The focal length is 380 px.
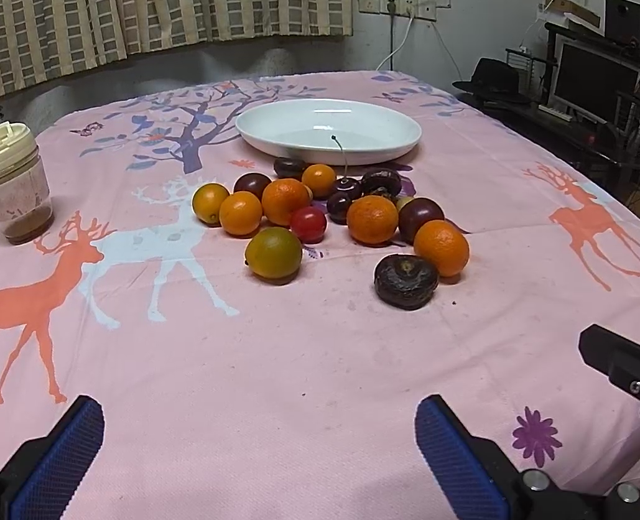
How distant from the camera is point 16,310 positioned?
0.790 feet

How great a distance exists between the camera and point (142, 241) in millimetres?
321

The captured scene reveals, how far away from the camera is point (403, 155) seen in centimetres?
46.4

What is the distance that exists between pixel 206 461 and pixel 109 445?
0.057 meters

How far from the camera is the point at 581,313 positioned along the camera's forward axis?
0.851ft

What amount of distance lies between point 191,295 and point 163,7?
1120mm

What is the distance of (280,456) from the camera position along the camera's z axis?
16.8cm

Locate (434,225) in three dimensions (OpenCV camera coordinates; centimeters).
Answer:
(8.8, -2.7, 28.4)

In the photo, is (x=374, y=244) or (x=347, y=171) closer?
(x=374, y=244)

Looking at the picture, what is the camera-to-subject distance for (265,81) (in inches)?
33.14

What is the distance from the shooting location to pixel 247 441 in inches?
6.86

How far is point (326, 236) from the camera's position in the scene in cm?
33.4

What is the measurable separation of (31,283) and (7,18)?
1.217 metres

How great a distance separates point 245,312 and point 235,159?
0.274m

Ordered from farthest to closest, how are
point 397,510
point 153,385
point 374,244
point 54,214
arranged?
point 54,214 > point 374,244 > point 153,385 > point 397,510

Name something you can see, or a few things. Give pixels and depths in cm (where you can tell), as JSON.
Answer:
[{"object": "empty white oval dish", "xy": [395, 146]}, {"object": "monitor", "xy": [591, 81]}, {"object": "lidded plastic jar", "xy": [10, 183], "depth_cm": 28.4}, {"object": "red cherry tomato", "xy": [308, 224], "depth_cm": 31.8}, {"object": "dark brown wrinkled fruit", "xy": [405, 281], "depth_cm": 25.9}]

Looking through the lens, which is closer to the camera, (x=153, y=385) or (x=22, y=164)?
(x=153, y=385)

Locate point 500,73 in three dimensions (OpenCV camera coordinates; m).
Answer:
(0.719, -0.720, 1.233)
